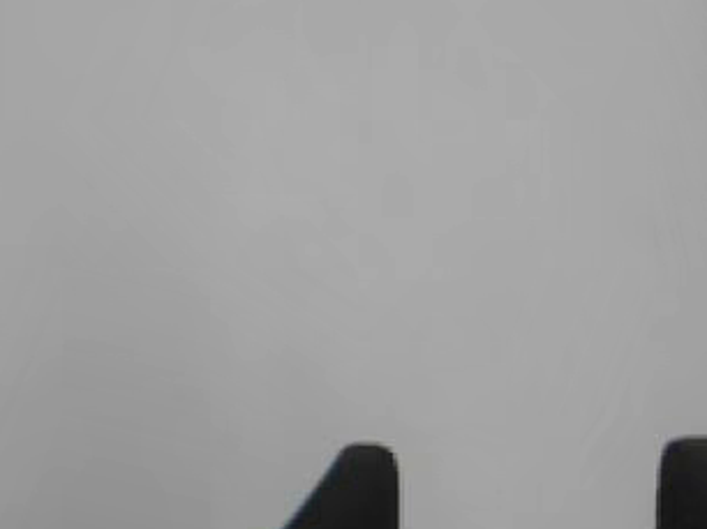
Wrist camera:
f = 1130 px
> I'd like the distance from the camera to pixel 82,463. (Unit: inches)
13.7 in.
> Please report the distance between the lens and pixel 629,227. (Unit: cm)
39.0 cm.
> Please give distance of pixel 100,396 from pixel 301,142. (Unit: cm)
12.1 cm.
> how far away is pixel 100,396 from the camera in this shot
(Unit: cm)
36.2 cm.
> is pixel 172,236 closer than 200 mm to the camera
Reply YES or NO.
NO.
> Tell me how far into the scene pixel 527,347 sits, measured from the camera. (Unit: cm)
36.0 cm.
